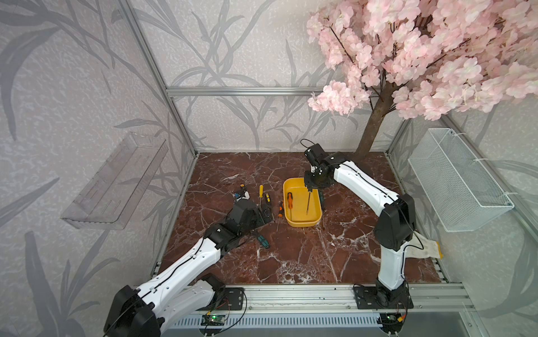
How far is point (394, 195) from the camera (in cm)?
52.3
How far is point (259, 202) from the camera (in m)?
1.005
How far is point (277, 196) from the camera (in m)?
1.035
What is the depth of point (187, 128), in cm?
113.2
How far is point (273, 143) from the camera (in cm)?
123.1
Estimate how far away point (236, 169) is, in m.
1.151
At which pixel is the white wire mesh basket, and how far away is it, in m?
(458, 185), 0.643 m
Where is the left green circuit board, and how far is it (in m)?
(214, 320), 0.713 m
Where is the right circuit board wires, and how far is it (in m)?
(391, 323), 0.730 m
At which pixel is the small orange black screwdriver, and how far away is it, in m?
(281, 204), 0.985 m
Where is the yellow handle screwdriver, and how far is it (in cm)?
(261, 188), 104.7 cm
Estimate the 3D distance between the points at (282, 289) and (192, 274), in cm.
41.8
